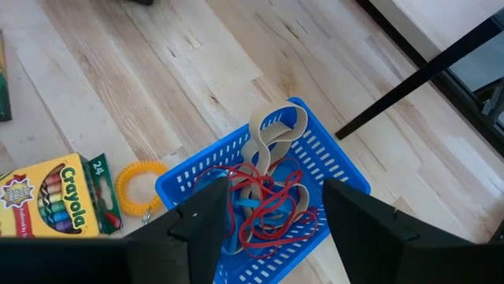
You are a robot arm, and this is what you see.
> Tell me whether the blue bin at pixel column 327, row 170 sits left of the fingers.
Nope
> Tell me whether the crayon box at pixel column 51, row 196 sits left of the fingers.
Yep
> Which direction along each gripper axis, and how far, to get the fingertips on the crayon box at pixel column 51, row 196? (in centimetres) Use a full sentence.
The hand-frame displacement from the fingertips to the crayon box at pixel column 51, row 196 is 16.6 cm left, 5.3 cm down and 7.4 cm forward.
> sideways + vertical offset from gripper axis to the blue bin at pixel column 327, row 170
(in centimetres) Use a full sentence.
To center the blue bin at pixel column 327, row 170 on the tool axis, the gripper moves 6.4 cm right and 6.0 cm down.
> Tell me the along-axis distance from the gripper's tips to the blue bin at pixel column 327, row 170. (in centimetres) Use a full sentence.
The fingertips would draw even with the blue bin at pixel column 327, row 170 after a forward move of 13.3 cm.
